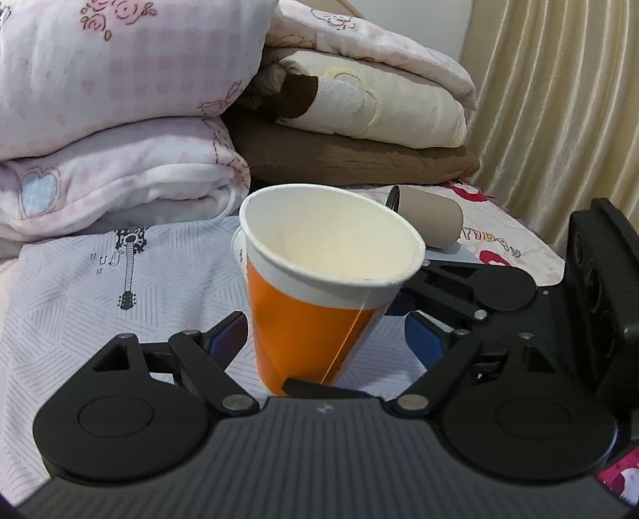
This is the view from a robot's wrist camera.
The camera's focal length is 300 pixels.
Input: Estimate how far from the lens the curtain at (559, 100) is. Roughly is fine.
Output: It's roughly 72 cm from the lens.
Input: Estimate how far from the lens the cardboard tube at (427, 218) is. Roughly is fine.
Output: It's roughly 38 cm from the lens.
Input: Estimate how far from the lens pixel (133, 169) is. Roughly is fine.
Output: It's roughly 27 cm from the lens.
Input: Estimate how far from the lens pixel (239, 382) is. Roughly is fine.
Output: It's roughly 20 cm from the lens.
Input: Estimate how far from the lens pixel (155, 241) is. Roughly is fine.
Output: It's roughly 29 cm from the lens.
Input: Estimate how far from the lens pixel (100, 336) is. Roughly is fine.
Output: It's roughly 19 cm from the lens.
